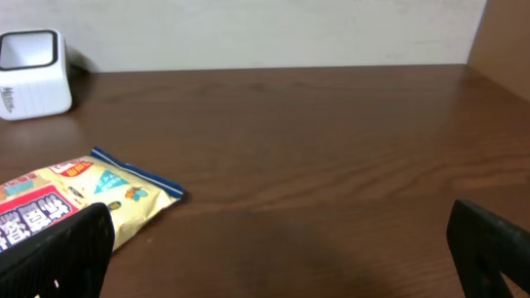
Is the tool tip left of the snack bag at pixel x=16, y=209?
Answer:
nope
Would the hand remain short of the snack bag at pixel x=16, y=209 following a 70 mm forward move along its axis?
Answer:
yep
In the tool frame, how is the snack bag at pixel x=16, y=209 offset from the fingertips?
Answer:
198 mm to the left, 101 mm down, 125 mm forward
